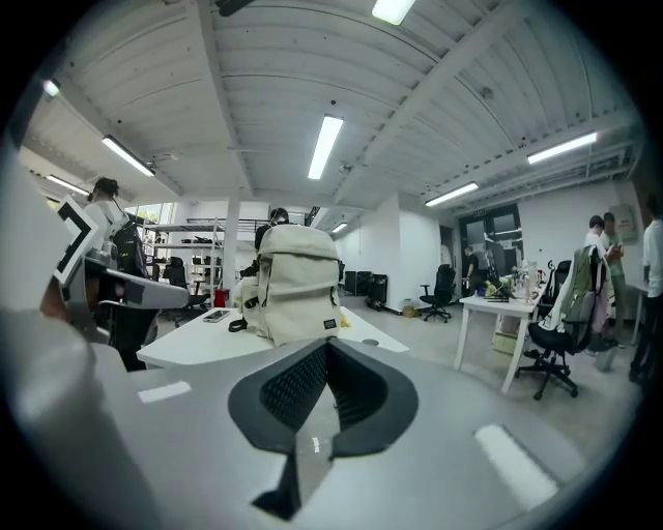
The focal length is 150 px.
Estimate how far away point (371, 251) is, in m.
4.140
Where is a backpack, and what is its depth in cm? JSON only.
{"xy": [296, 285], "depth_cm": 47.6}
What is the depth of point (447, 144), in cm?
167.4
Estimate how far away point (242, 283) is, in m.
0.507
